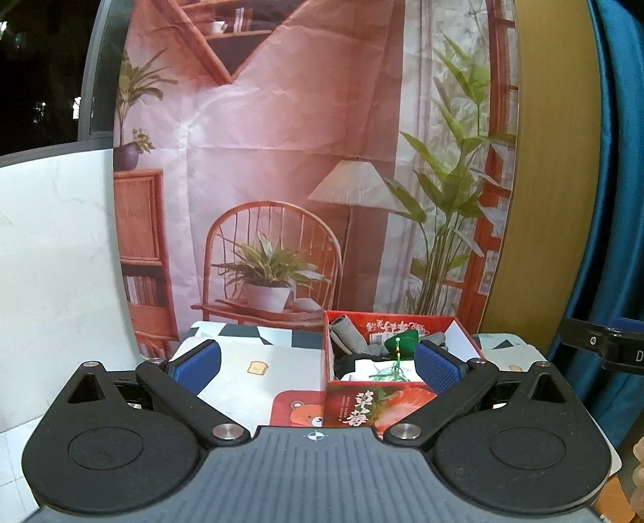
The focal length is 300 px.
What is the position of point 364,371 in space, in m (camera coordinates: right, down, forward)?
(0.076, 0.183, 0.498)

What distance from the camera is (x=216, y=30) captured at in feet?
1.92

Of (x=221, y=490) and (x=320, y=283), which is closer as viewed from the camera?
(x=221, y=490)

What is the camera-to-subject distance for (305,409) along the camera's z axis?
50.2 centimetres

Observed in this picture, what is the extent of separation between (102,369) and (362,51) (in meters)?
0.81

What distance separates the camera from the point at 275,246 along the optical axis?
0.82 metres

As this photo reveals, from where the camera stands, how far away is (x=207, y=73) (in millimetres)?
634

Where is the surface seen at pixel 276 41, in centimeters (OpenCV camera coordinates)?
(-11.1, -57.4, 60.7)

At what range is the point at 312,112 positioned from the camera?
2.246ft

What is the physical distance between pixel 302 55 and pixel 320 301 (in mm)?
682

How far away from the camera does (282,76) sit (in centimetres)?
64.6

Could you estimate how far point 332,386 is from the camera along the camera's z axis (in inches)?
16.56

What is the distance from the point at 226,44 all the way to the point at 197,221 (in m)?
0.50

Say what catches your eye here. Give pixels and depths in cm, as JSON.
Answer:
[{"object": "table", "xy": [241, 362], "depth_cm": 61.7}]

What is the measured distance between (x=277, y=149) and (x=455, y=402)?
2.447 ft

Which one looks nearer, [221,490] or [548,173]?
[221,490]

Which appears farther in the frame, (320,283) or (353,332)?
(320,283)

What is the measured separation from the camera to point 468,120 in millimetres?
675
